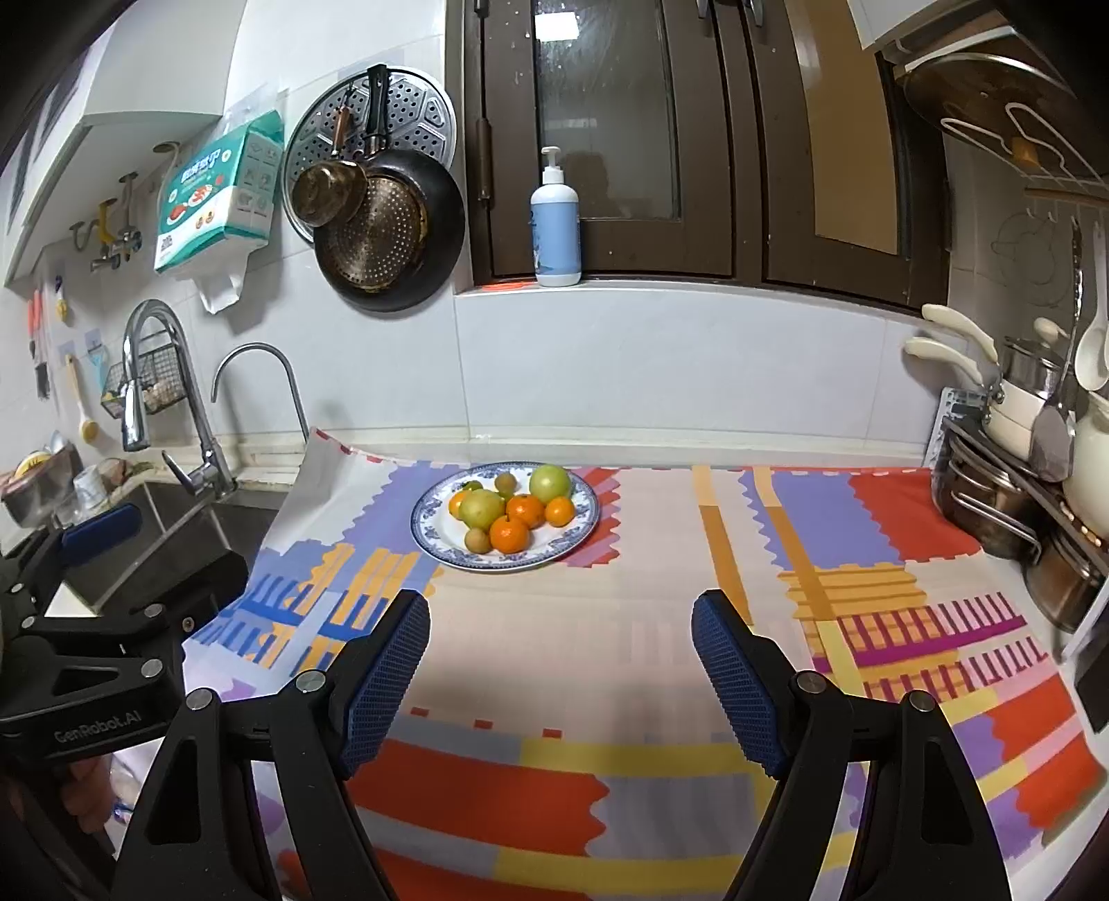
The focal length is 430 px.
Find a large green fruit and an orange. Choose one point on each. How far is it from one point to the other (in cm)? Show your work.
Large green fruit: pixel (548, 483), depth ~ 48.8 cm
Orange: pixel (506, 533), depth ~ 42.3 cm
Gap in the image plane ~ 6.4 cm
Depth gap = 48.8 - 42.3 = 6.5 cm
Straight-line distance = sqrt(gap in the image plane**2 + depth gap**2) = sqrt(6.4**2 + 6.5**2) = 9.1 cm
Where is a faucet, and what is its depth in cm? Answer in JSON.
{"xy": [213, 473], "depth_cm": 57.4}
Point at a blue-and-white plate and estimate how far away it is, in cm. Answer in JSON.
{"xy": [437, 530], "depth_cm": 46.5}
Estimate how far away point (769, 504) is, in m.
0.492
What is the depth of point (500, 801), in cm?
21.0
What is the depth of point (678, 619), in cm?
34.5
